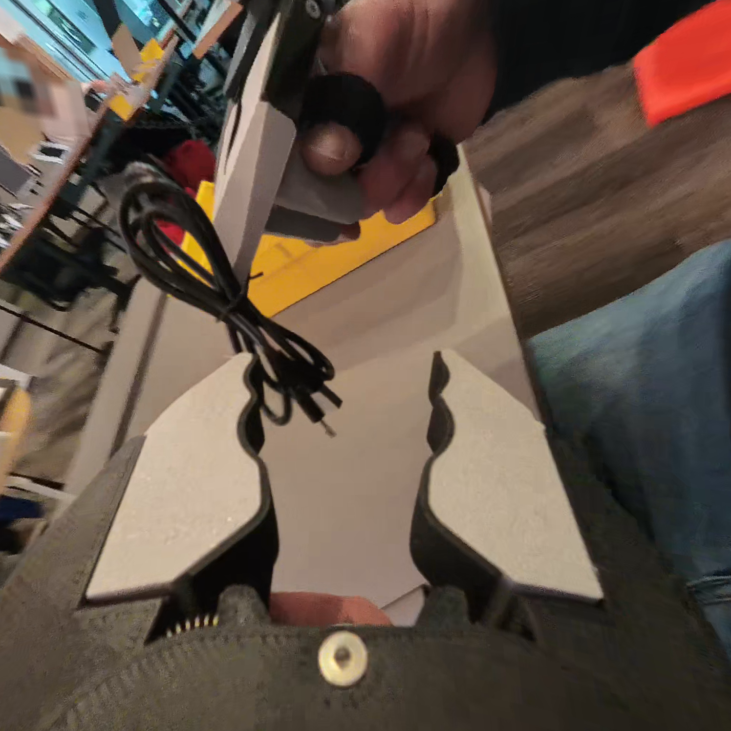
the spot at (632, 155) vs the spot at (122, 579) farther: spot at (632, 155)
estimated depth of the spot at (346, 586) (cm): 27
the spot at (489, 93) depth (cm): 22
z offset the spot at (603, 360) from the spot at (466, 456) (cm): 21
the spot at (346, 586)–the spot at (122, 579) distance (cm): 24
